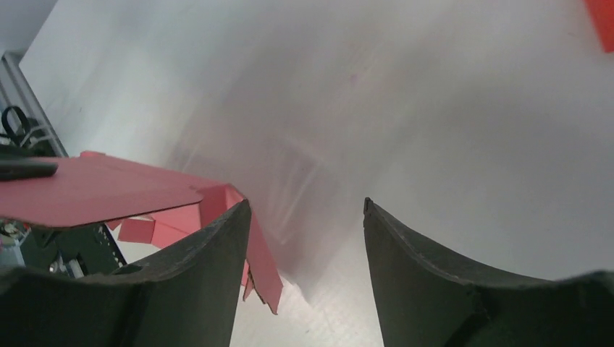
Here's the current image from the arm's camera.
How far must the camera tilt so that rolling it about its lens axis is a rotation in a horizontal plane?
29°.
